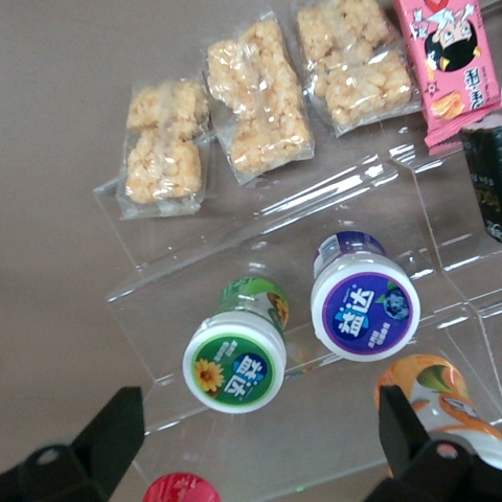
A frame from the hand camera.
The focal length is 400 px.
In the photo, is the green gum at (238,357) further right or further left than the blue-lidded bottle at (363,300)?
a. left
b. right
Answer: a. left
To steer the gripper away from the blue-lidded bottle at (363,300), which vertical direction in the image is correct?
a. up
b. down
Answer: b. down
